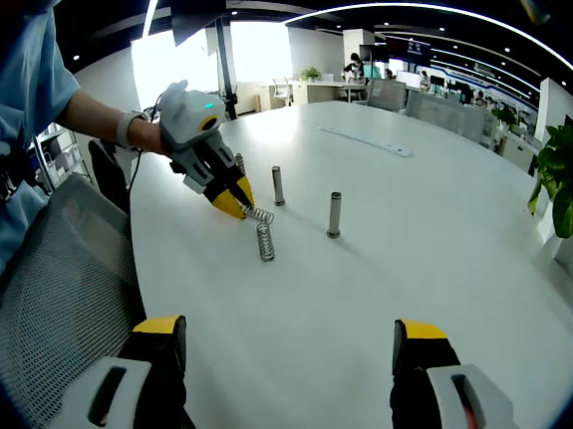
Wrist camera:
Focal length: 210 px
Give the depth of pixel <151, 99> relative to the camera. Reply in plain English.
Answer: It's 301.0 cm away.
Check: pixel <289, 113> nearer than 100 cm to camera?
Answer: yes
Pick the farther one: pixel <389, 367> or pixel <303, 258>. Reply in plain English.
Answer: I'd go with pixel <303, 258>.
